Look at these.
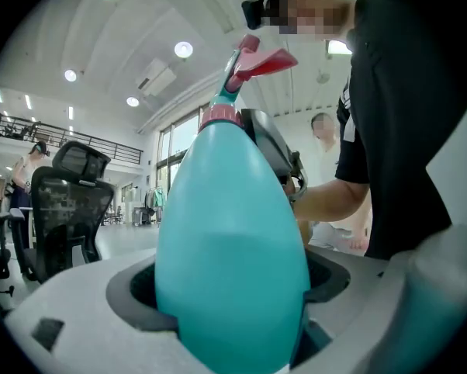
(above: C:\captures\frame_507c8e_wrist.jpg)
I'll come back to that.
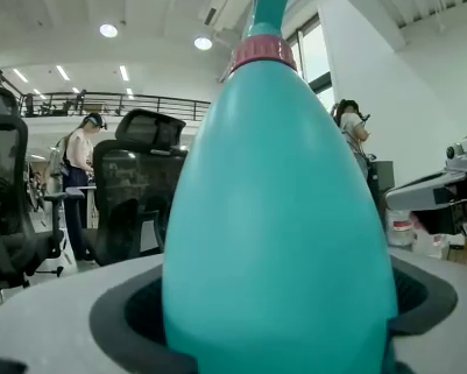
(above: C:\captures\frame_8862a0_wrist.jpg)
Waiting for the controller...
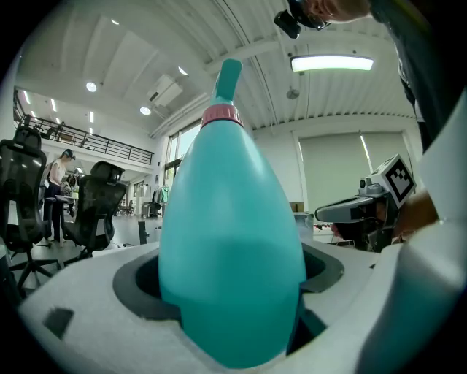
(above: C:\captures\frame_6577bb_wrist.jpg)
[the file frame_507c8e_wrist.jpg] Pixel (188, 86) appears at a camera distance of 3.4 m.
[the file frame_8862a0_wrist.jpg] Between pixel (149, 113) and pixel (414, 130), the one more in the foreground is pixel (149, 113).
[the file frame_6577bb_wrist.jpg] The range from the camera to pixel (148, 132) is 4.6 m.
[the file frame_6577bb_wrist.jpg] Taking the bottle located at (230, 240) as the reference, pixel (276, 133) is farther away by 2.4 m.
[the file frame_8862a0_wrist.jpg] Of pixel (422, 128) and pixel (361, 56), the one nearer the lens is pixel (422, 128).
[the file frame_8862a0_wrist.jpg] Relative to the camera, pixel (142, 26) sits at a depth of 3.7 m.
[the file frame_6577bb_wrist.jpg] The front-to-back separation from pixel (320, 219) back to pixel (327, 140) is 1.9 m.
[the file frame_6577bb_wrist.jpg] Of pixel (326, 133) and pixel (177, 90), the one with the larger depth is pixel (177, 90).
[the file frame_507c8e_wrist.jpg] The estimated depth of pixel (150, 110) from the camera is 4.0 m.
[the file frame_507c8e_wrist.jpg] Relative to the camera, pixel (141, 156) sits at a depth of 4.6 m.
